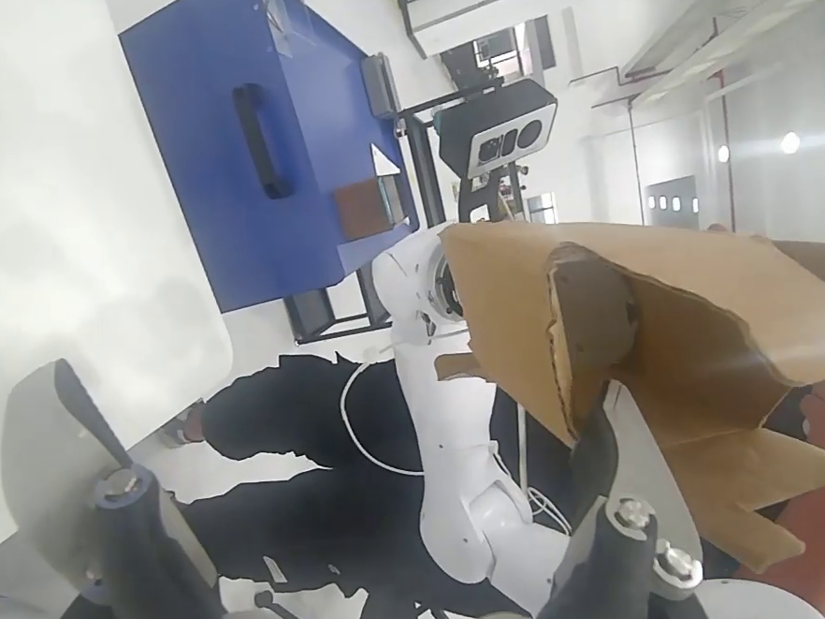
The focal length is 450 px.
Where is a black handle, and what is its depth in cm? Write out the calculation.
Pixel: (247, 97)
Opposite edges: (243, 84), (279, 198)
Size in pixels = √((279 − 243)² + (198 − 84)²) = 120 px
True size ≈ 14.3 cm
Depth = focal length × true size ÷ size in pixels = 450 × 14.3 ÷ 120 = 53.6 cm
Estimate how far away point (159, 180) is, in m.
0.535
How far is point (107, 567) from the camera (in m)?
0.068
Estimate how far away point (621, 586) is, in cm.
6.8
